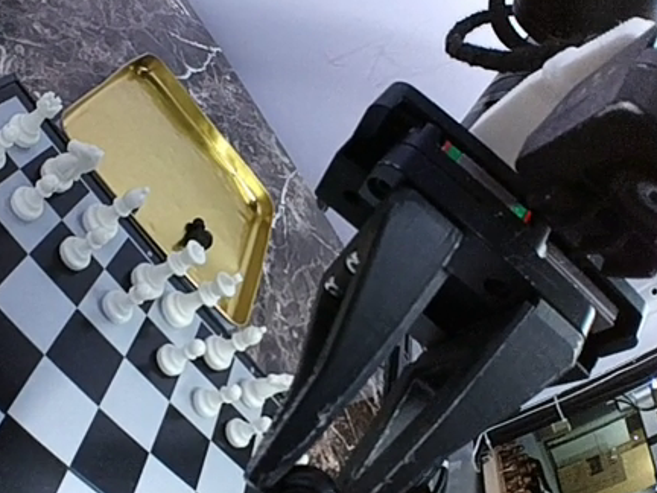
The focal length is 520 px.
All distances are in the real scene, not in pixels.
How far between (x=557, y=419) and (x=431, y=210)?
0.762 meters

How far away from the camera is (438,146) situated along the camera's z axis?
0.430 feet

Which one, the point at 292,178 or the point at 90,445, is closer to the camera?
the point at 90,445

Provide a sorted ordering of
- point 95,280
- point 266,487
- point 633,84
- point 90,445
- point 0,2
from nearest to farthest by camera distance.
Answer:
point 633,84, point 266,487, point 90,445, point 95,280, point 0,2

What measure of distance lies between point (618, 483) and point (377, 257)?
16.174 feet

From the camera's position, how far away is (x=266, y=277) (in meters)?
0.421

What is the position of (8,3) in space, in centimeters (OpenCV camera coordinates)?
(-20.1, -15.9, 26.5)

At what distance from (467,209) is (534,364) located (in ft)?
0.136

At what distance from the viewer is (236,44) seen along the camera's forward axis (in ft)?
2.163

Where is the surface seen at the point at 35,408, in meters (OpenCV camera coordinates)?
(-0.105, 0.059, 0.162)

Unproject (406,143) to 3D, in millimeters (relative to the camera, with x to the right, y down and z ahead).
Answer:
(20, -26, 132)

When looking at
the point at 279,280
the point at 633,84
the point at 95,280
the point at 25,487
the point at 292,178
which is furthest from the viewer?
the point at 292,178

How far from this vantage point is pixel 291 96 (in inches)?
26.56

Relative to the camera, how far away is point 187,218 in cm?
35.0

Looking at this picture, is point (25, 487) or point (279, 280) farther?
point (279, 280)

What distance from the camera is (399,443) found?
0.119 metres

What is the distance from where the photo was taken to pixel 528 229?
0.129 meters

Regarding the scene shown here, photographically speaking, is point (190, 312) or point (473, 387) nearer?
point (473, 387)

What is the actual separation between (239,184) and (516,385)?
14.05 inches

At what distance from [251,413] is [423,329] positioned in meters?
0.156

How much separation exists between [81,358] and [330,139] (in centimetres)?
53.8

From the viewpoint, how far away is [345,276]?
0.513 ft

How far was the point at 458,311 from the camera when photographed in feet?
0.508
